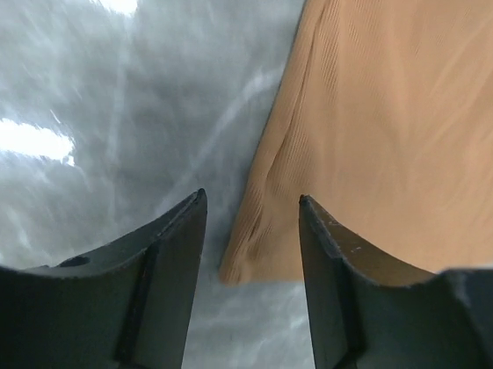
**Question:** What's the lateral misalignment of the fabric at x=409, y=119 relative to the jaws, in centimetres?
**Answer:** That's 8.8 cm to the right.

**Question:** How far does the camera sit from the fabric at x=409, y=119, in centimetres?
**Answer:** Around 19.9 cm.

